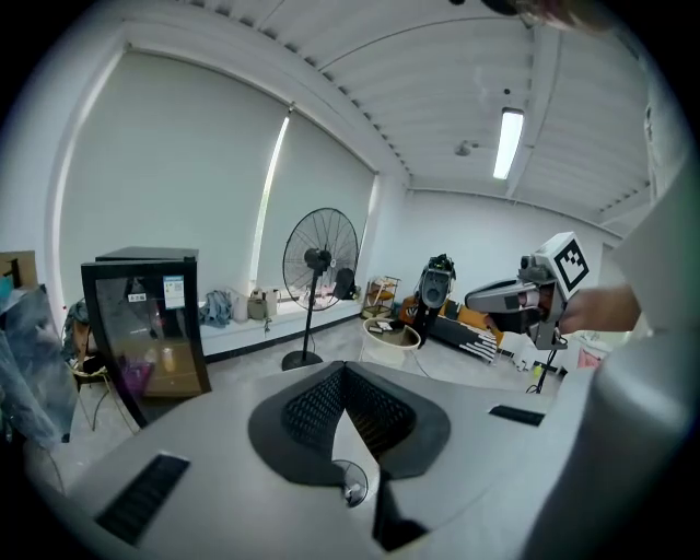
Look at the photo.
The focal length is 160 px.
Query: In this picture, how far from the camera is the point at column 496, row 261?
Result: ~2.41 m
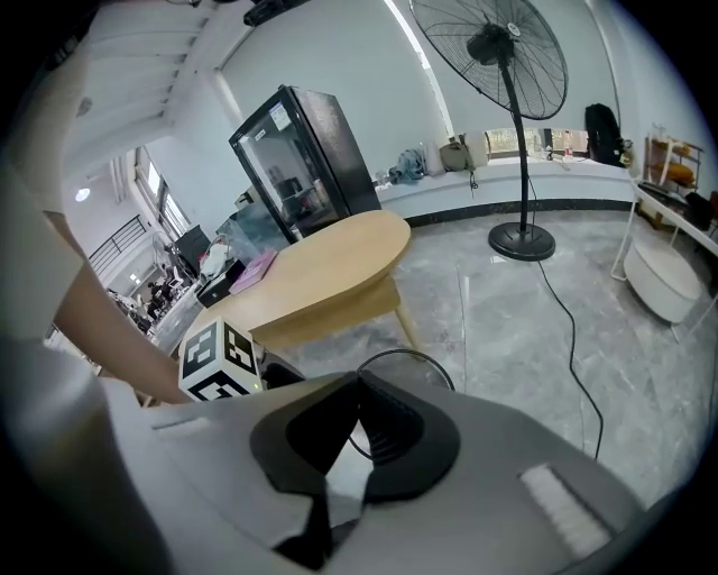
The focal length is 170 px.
Query: In this picture, how far from the camera is the point at column 295, row 220?
Result: ~0.82 m
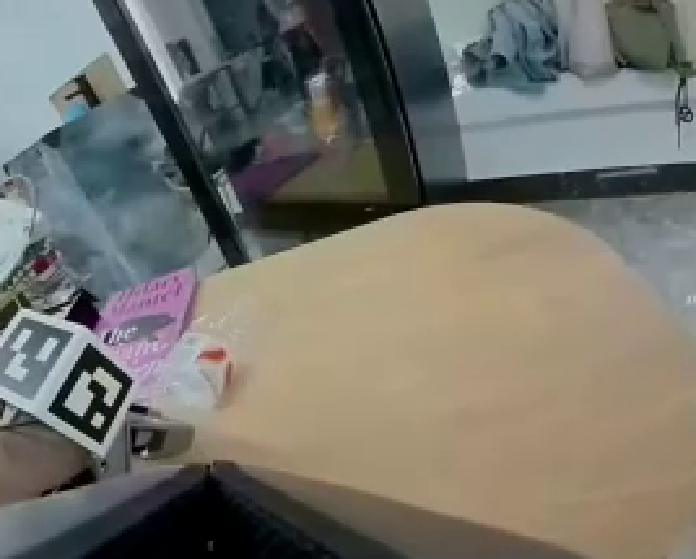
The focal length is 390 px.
Query: In this picture, how far from the camera is the point at column 299, row 417?
Result: ~0.36 m
